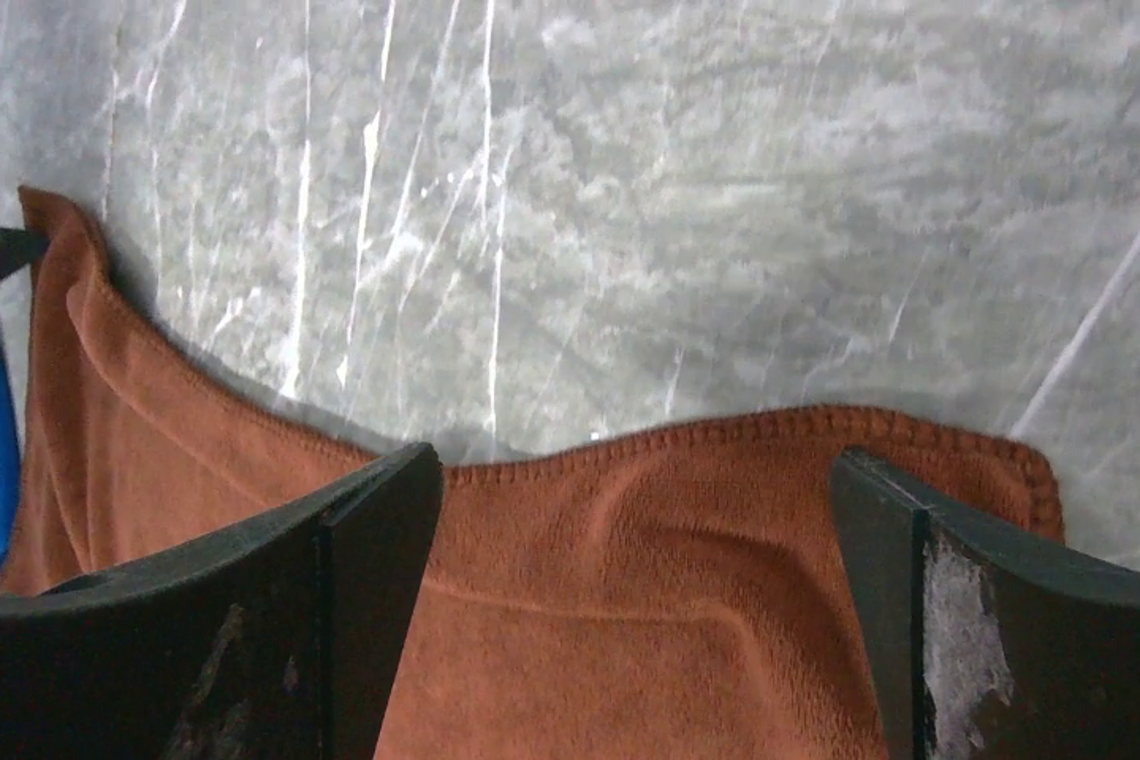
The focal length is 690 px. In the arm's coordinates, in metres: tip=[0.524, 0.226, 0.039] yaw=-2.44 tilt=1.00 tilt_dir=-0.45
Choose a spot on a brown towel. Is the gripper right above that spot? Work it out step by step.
Brown towel: at (637, 632)
Spot straight below the gripper: (696, 452)
Gap right in the image: about -0.018 m
Gap up in the image: about -0.048 m
Image right, in the arm's axes = (cos(yaw), sin(yaw)) = (cos(-2.44), sin(-2.44)) = (-0.764, -0.645)
Image up, in the arm's axes = (-sin(yaw), cos(yaw)) = (0.645, -0.764)
Move = gap right * image right + gap up * image up = -0.018 * (-0.764, -0.645) + (-0.048) * (0.645, -0.764) = (-0.017, 0.048) m
Goal = tip + move = (0.524, 0.226) + (-0.017, 0.048) = (0.507, 0.274) m
Distance to move = sqrt((-0.017)^2 + 0.048^2) = 0.051 m
Lined up (within 0.02 m)? 0.051 >= 0.02, so no
